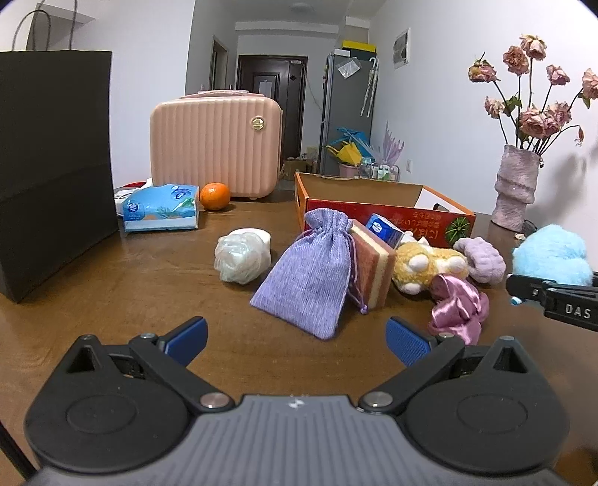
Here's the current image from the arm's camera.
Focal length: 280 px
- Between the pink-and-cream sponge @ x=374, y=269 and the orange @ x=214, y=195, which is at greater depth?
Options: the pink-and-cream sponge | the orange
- the orange
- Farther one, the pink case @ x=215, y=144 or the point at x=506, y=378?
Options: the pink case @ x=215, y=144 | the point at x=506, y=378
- the pink case @ x=215, y=144
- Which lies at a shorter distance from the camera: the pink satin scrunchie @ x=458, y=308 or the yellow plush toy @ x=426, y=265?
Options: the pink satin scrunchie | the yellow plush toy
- the pink satin scrunchie
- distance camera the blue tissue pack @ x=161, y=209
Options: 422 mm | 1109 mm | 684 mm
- 422 mm
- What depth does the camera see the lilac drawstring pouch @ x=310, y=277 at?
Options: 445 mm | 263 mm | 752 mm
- 263 mm
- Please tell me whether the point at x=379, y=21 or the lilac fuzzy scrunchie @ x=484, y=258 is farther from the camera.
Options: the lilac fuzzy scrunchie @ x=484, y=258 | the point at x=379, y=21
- the point at x=379, y=21
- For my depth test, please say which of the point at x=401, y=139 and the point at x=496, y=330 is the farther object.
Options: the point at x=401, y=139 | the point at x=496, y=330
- the point at x=401, y=139
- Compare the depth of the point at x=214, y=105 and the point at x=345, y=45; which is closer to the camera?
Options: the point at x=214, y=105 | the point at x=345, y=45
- the point at x=214, y=105
